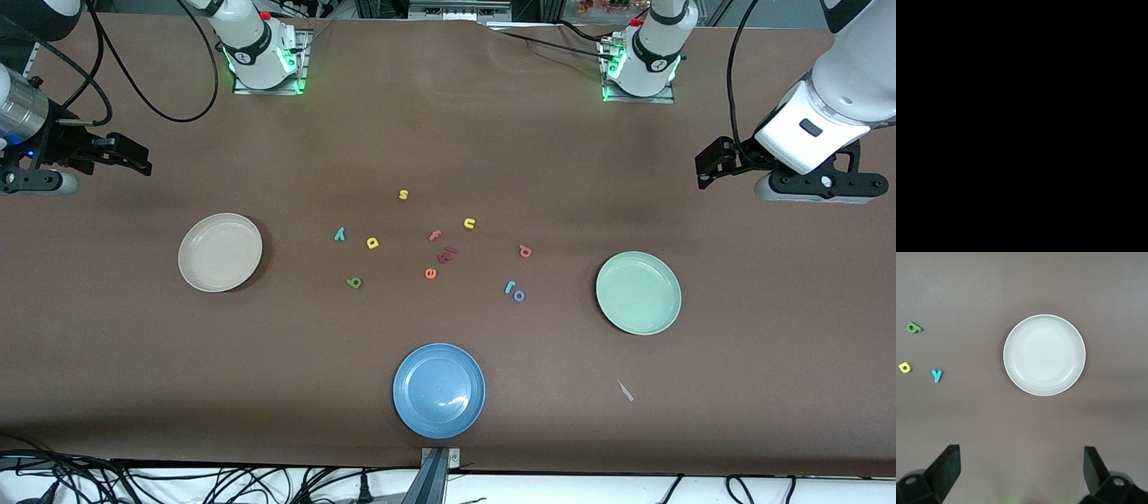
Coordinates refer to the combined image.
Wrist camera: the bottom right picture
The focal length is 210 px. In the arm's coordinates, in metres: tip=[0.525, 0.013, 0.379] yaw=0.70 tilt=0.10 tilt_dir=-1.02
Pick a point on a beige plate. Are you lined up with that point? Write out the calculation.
Beige plate: at (1044, 355)
Going straight down, the gripper lands at: (1034, 366)
Gap right in the image ≈ 0.026 m
Gap up in the image ≈ 0.028 m
Image right, in the arm's axes = (cos(yaw), sin(yaw)) = (cos(0.70), sin(0.70)) = (0.765, 0.644)
Image up, in the arm's axes = (-sin(yaw), cos(yaw)) = (-0.644, 0.765)
Move = gap right × image right + gap up × image up = 0.026 × (0.765, 0.644) + 0.028 × (-0.644, 0.765) = (0.002, 0.038) m
Target = tip + move = (0.525, 0.013) + (0.002, 0.038) = (0.527, 0.051) m
Length of the move = √(0.002² + 0.038²) = 0.038 m
Lined up (within 0.02 m)? 0.038 ≥ 0.02, so no
